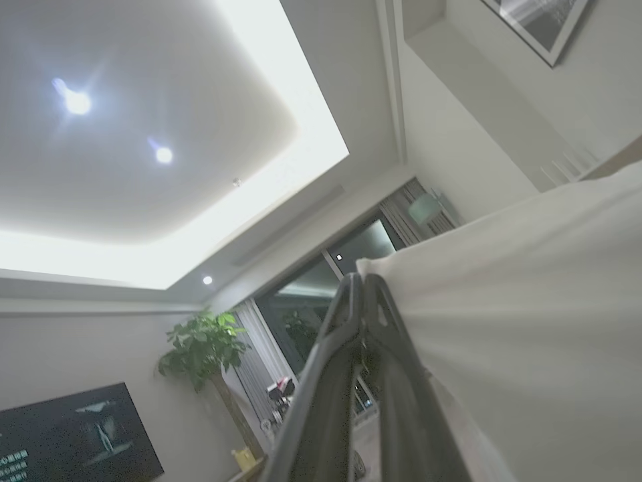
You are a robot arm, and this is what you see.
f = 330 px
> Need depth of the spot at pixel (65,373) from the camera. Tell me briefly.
Roughly 8.1ft.
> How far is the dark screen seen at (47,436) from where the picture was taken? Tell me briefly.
About 6.8ft from the camera.
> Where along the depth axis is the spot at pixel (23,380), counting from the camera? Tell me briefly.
The camera is 7.3ft from the spot at pixel (23,380).
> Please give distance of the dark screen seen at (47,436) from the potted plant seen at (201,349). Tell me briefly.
Roughly 4.8ft.
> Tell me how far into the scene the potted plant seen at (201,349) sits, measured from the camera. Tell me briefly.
11.3ft, roughly.
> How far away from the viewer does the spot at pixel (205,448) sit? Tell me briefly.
Roughly 9.9ft.
